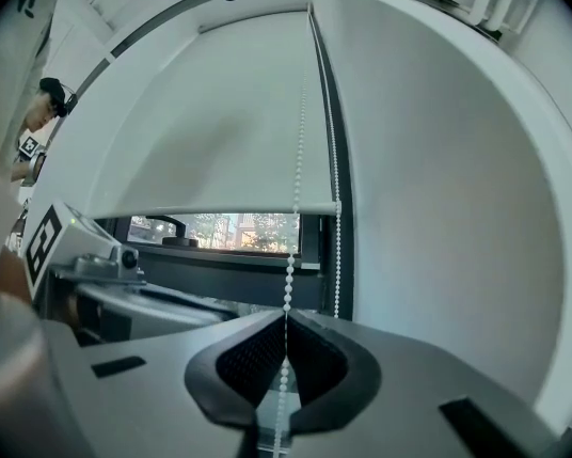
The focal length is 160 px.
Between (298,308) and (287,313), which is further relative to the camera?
(298,308)

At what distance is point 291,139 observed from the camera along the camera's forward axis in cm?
26.8

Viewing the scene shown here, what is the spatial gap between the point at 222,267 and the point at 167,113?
0.45 m

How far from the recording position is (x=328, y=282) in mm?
258

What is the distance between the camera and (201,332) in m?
0.06

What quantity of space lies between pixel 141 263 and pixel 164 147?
29.0 centimetres

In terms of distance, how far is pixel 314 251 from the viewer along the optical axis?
0.27 meters

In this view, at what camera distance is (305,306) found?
0.27 meters

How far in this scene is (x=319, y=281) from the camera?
10.80 inches

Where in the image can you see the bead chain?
[295,219]

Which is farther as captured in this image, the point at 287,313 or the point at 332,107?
the point at 332,107

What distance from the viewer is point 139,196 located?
0.28 m

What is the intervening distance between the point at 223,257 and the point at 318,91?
1.329ft

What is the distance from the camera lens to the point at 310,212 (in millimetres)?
239

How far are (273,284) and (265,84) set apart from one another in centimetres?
45.1

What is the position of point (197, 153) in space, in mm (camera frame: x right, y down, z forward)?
(-177, -153, 286)

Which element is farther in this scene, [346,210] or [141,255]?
[141,255]

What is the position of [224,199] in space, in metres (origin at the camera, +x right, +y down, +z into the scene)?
(-0.101, -0.050, 0.255)
